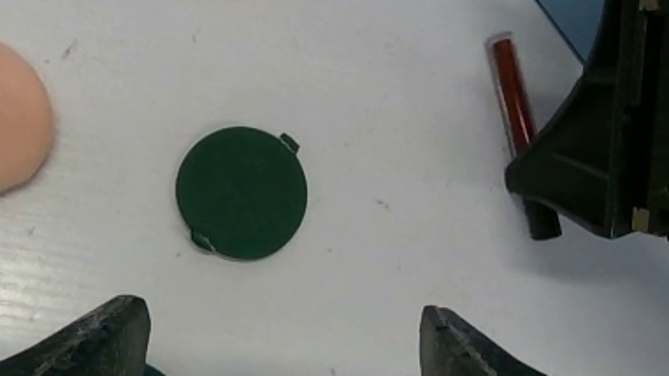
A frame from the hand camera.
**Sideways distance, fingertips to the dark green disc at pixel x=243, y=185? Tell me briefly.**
Approximately 0.020 m to the left.

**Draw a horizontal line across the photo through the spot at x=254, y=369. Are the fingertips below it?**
No.

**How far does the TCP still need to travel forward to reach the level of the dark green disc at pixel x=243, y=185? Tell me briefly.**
Looks like 0.108 m.

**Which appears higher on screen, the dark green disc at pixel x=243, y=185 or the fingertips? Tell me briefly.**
In the photo, the dark green disc at pixel x=243, y=185 appears higher than the fingertips.

